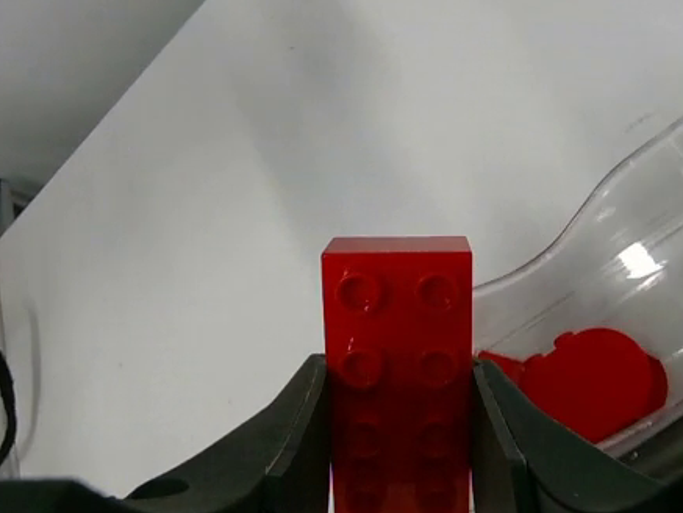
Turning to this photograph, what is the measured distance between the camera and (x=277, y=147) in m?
0.42

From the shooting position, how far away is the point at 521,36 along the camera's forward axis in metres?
0.33

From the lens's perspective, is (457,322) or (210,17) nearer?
(457,322)

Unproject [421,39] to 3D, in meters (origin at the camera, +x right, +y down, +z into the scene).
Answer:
(0.048, -0.129, 0.369)

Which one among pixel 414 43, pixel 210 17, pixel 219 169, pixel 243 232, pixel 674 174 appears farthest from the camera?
pixel 210 17

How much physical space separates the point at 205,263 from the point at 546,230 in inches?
9.65

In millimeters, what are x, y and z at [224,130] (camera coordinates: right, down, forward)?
(-84, -91, 465)

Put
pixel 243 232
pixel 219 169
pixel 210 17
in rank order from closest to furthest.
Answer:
pixel 243 232
pixel 219 169
pixel 210 17

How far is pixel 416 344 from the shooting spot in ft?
0.42

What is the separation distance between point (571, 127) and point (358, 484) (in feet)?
0.74

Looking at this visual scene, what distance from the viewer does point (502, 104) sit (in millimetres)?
322

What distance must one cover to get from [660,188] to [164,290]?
34.0cm

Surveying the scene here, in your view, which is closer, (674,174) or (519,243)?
(674,174)

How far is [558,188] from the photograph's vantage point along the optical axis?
0.29 meters

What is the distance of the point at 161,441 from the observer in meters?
0.42

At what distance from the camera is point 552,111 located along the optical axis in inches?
11.91

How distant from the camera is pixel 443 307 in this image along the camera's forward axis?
12.6 cm

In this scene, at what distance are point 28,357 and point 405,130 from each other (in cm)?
39.8

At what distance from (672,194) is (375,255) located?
19.0cm

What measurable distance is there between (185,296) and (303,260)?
0.11 meters

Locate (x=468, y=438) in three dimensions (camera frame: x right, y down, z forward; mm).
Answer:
(27, 39, 129)

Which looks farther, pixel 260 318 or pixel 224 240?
pixel 224 240

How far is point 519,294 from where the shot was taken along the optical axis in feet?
0.95
